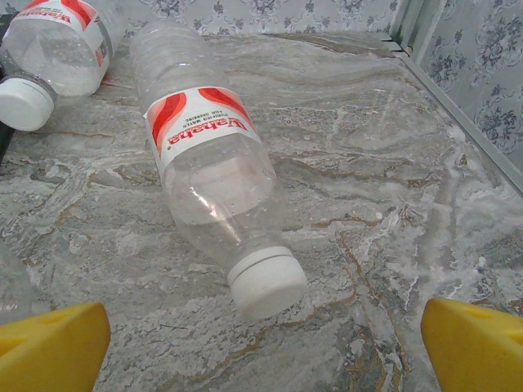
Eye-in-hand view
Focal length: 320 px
distance from fingertips to the white cap at x=267, y=281? Use inches. Reply in plain English. From the fingertips, the distance to the white cap at x=267, y=281 comes to 1.3 in.
